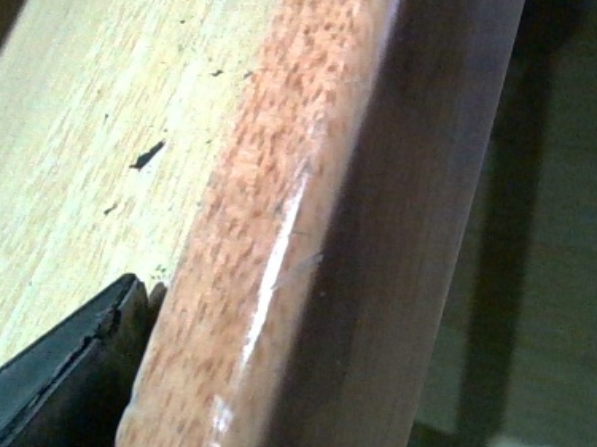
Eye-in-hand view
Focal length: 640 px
Seen from the camera, which is farther off, the spot at pixel (x=376, y=10) or the spot at pixel (x=93, y=228)? Use a full sentence.
Between the spot at pixel (x=376, y=10) and the spot at pixel (x=93, y=228), the more distant from the lens is the spot at pixel (x=93, y=228).
From this vantage point, how far off is the spot at pixel (x=292, y=258), in m? Use a full sentence.
The camera is separated from the spot at pixel (x=292, y=258) by 0.072 meters.
The spot at pixel (x=145, y=422) is how far from the camera, in m? Use a full sentence.
The spot at pixel (x=145, y=422) is at a depth of 0.078 meters.
From the camera, how far is the spot at pixel (x=312, y=54), in m? Use a full sentence.
The estimated depth of the spot at pixel (x=312, y=54) from the camera is 0.078 meters.
Out of the spot at pixel (x=124, y=182) and the spot at pixel (x=67, y=66), which is closer in? Use a full sentence.
Of the spot at pixel (x=124, y=182) and the spot at pixel (x=67, y=66), the shallower in depth is the spot at pixel (x=124, y=182).
